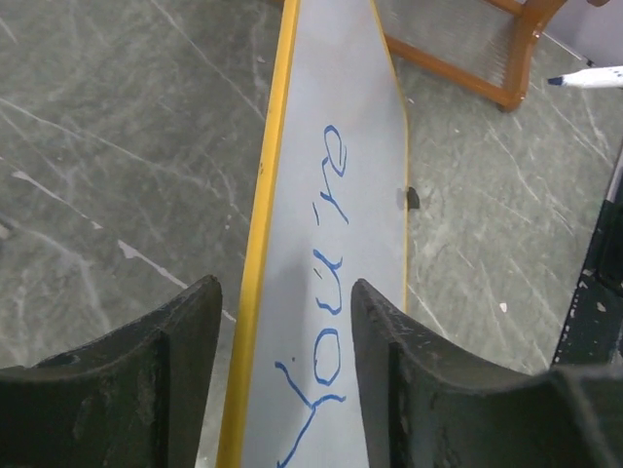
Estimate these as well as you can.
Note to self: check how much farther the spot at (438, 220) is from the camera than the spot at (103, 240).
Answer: 99mm
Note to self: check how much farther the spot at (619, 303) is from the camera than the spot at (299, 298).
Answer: 318mm
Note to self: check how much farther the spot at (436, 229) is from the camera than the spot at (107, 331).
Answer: 117mm
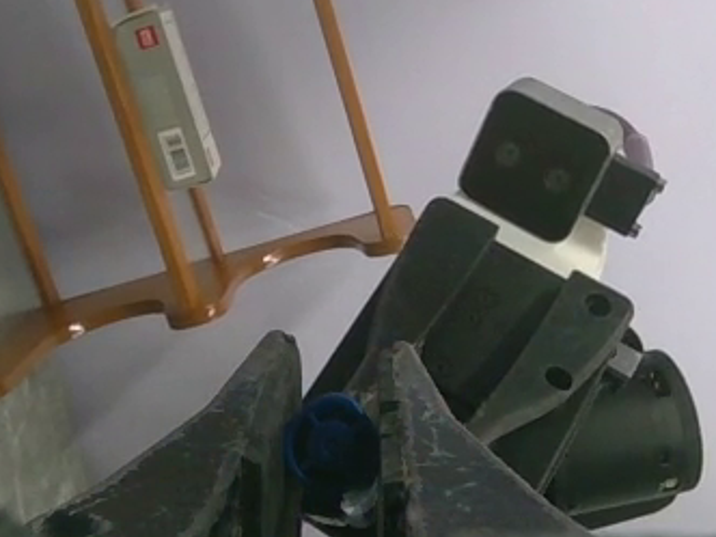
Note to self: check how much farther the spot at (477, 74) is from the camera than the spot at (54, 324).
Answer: 124mm
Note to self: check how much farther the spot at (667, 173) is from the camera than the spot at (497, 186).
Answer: 493mm
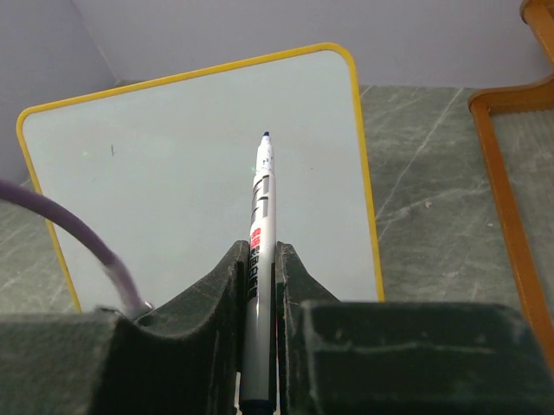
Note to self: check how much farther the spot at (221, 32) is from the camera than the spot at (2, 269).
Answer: 109mm
